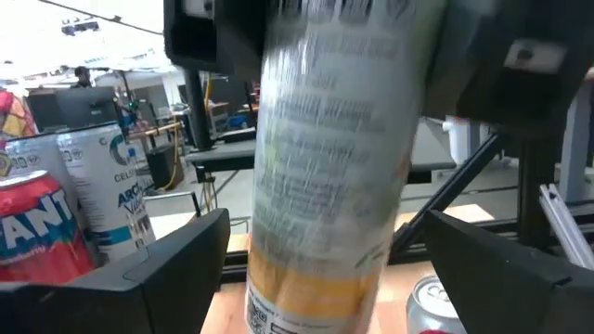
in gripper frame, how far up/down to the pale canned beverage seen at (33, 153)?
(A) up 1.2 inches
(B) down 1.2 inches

(B) down 1.2 inches

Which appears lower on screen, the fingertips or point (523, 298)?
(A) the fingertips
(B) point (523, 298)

(B) point (523, 298)

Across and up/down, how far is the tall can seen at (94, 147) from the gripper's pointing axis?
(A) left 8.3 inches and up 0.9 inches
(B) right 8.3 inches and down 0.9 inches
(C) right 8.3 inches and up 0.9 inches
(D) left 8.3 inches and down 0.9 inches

(D) left 8.3 inches and down 0.9 inches

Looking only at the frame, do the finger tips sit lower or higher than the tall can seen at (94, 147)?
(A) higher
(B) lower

(B) lower

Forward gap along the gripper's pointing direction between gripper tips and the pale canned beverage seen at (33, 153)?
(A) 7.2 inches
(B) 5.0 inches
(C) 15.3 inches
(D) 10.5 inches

(A) 7.2 inches

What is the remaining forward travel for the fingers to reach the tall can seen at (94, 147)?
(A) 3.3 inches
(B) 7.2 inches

(B) 7.2 inches

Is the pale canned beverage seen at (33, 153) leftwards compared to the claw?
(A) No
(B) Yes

(B) Yes

